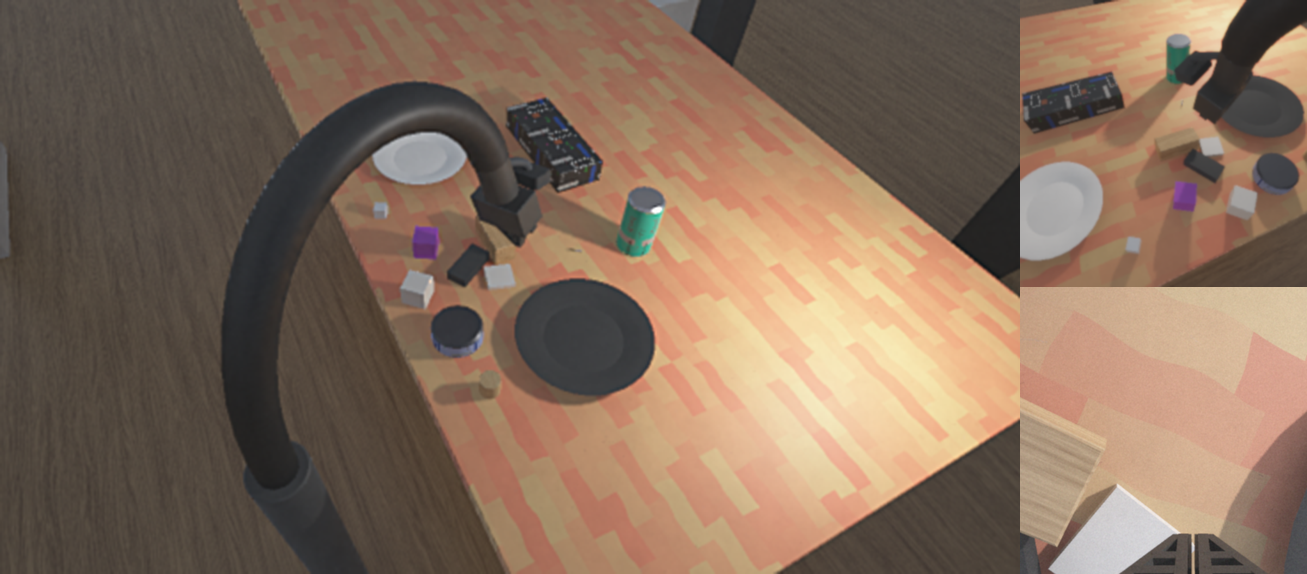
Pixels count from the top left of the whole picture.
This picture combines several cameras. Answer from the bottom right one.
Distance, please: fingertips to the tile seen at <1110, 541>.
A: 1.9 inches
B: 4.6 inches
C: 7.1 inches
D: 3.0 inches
D
